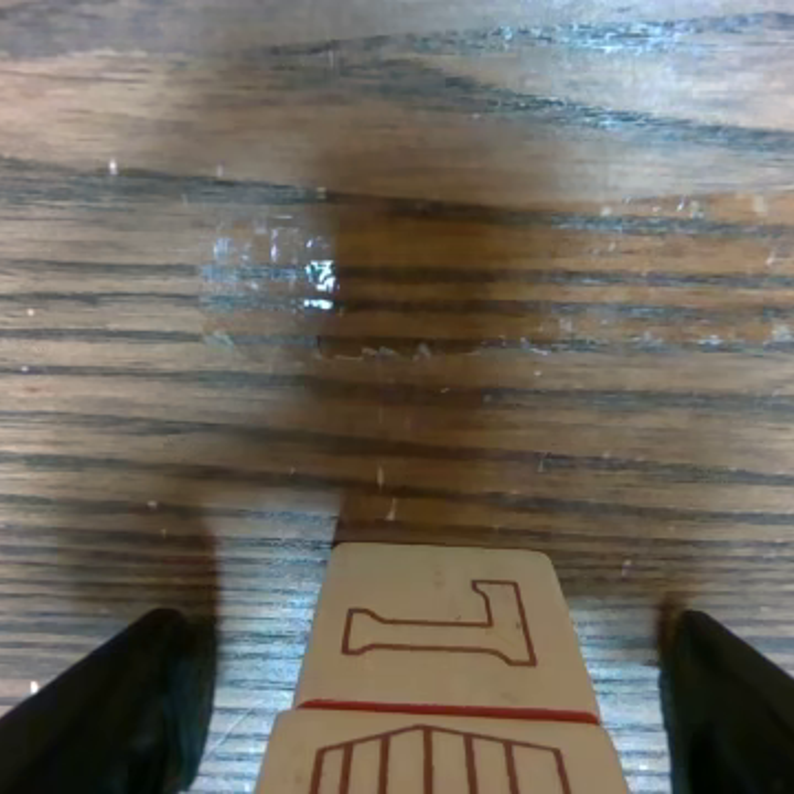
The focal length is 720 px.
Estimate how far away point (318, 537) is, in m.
0.095
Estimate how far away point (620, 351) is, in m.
0.087
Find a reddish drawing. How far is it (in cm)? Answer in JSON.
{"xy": [373, 631], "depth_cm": 7.9}
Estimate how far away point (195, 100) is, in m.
0.080
